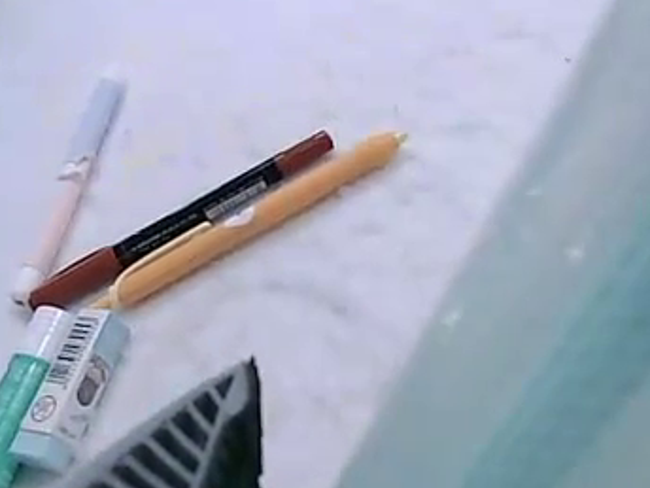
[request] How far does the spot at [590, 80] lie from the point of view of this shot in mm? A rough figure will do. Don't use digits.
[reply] Three hundred thirty-three millimetres
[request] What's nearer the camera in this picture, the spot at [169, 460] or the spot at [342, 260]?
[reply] The spot at [169, 460]
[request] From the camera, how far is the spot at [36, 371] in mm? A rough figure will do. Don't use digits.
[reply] Three hundred fifteen millimetres
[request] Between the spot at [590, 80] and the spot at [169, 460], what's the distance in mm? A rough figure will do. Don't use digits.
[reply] Two hundred seventy-four millimetres
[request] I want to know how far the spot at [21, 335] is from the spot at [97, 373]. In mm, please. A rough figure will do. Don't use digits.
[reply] Fifty-five millimetres
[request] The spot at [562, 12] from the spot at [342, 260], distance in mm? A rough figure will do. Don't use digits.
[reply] One hundred forty-seven millimetres
